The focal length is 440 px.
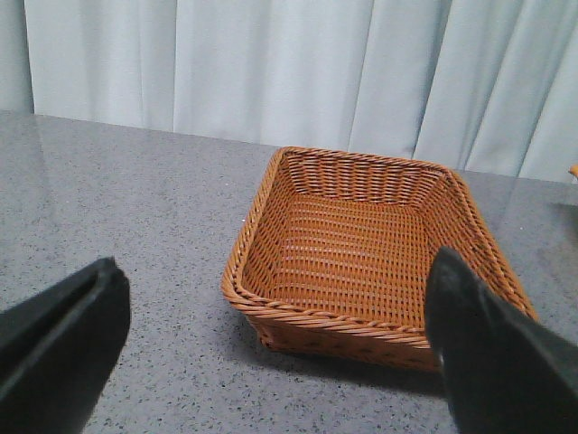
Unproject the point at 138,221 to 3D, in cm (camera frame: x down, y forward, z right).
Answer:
(2.8, 52.4, -17.8)

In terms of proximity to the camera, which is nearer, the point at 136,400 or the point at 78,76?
the point at 136,400

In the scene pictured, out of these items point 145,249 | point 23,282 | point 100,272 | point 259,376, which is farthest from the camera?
point 145,249

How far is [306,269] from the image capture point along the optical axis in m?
0.453

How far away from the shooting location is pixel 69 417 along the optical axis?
78mm

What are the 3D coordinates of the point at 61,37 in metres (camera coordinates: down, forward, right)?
(-0.262, 0.736, -0.375)

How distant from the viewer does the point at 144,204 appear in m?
0.560

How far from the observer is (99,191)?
57.9cm

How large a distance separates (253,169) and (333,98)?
0.632 feet

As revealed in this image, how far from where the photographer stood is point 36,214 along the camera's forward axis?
0.514 meters

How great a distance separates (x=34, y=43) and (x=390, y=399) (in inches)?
30.07

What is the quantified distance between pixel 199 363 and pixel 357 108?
52.7cm

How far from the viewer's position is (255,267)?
0.390 m

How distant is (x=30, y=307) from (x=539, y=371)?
3.19 inches

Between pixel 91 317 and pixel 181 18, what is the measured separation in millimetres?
708

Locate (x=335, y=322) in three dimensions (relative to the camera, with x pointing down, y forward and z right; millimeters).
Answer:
(87, 309, 32)

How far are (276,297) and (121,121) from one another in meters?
0.541

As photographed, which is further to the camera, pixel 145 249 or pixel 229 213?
pixel 229 213

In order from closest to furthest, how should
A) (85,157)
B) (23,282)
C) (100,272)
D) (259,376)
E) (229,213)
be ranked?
(100,272), (259,376), (23,282), (229,213), (85,157)

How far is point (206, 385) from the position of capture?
33.2cm

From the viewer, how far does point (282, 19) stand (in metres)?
0.702

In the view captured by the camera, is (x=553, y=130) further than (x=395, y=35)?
Yes

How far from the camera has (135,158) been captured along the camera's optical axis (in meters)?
0.683
